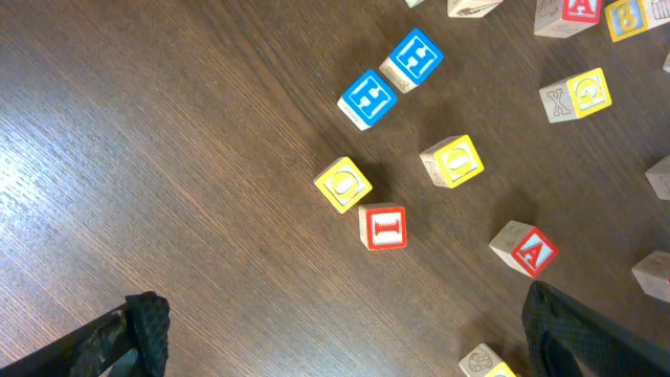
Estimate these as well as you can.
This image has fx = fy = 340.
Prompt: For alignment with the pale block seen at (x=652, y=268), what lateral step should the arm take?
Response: right: 278 mm

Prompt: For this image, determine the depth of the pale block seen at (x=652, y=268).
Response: 294 mm

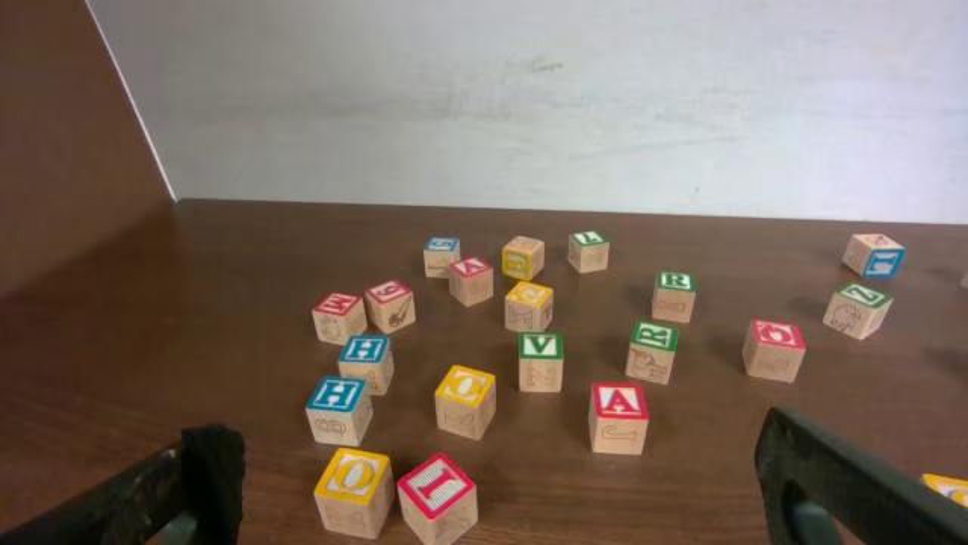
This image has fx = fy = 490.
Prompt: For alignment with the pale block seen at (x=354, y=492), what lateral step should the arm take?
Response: left: 65 mm

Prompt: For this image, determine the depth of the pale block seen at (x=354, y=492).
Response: 247 mm

